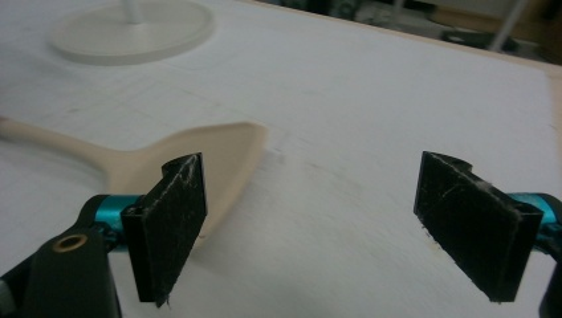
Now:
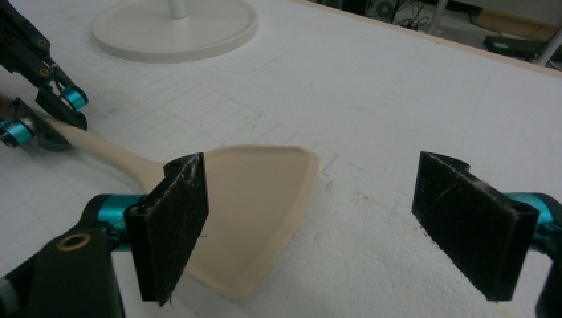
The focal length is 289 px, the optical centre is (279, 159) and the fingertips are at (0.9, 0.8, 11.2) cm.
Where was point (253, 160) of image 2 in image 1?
[209, 141]
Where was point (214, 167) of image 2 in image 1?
[173, 150]
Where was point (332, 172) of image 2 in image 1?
[283, 147]
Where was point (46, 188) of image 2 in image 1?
[6, 185]
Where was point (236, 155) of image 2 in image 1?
[193, 138]
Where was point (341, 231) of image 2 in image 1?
[292, 195]
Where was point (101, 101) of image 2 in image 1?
[61, 103]
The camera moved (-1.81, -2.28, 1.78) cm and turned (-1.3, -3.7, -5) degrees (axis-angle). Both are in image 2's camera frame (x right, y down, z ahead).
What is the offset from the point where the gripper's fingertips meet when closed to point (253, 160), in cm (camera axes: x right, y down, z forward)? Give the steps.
In image 1: (209, 141)
Lens distortion: small
With the camera's turn undone = (209, 141) rotated by (1.3, 3.7, 5) degrees = (230, 130)
Shift in y = 130 - 160 = -30 px
Pixels from centre = 130 - 159 = -29 px
Depth = (focal length · move down - pixels from centre · move ahead) / shift = (289 · (-2.28) - (-29) · 1.78) / (-30) = (-658.92 - (-51.62)) / (-30) = -607.3 / (-30) = 20.2 cm
Right of the camera = (x - centre x) · depth / focal length = (253 - 279) · 20.2 / 289 = -1.8 cm
Down from the camera = (y - centre y) · depth / focal length = (160 - 159) · 20.2 / 289 = 0.1 cm
From the fingertips = (right, down, depth) - fingertips = (-1.8, 0.1, 20.2) - (0.9, 0.8, 11.2) = (-2.7, -0.7, 9.0) cm
Between the fingers? no
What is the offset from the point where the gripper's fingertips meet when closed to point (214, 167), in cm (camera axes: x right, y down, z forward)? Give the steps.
In image 1: (173, 150)
Lens distortion: small
With the camera's turn undone = (173, 150) rotated by (1.3, 3.7, 5) degrees = (195, 135)
Shift in y = 135 - 167 = -32 px
Pixels from centre = 135 - 159 = -24 px
Depth = (focal length · move down - pixels from centre · move ahead) / shift = (289 · (-2.28) - (-24) · 1.78) / (-32) = (-658.92 - (-42.72)) / (-32) = -616.2 / (-32) = 19.3 cm
Right of the camera = (x - centre x) · depth / focal length = (214 - 279) · 19.3 / 289 = -4.3 cm
Down from the camera = (y - centre y) · depth / focal length = (167 - 159) · 19.3 / 289 = 0.5 cm
From the fingertips = (right, down, depth) - fingertips = (-4.3, 0.5, 19.3) - (0.9, 0.8, 11.2) = (-5.2, -0.3, 8.1) cm
Between the fingers? no
